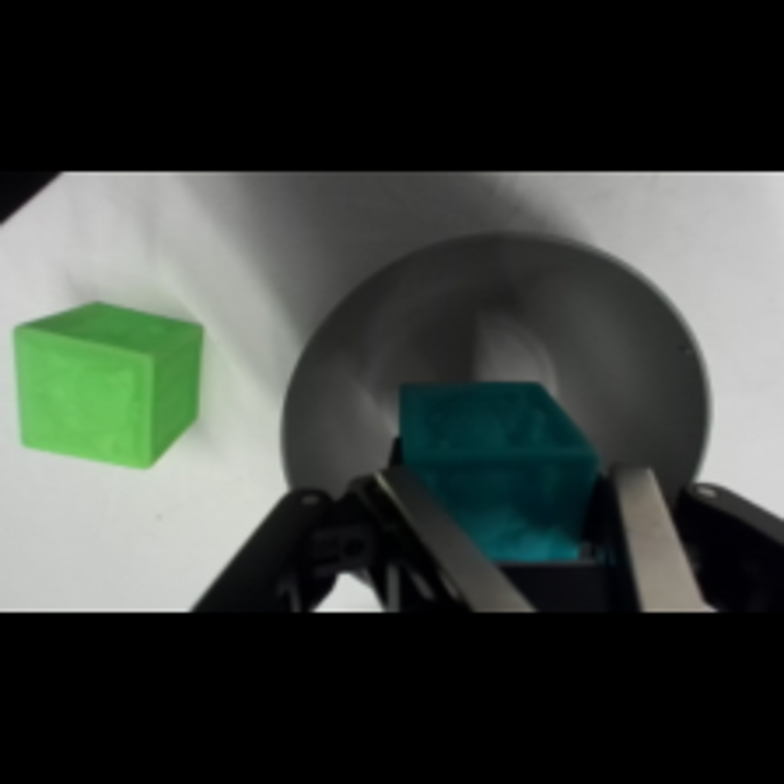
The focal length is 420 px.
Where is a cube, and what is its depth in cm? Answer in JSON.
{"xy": [103, 383], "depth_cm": 17.7}
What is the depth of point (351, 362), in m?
0.212
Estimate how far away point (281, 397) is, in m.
0.233
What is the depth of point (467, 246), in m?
0.153
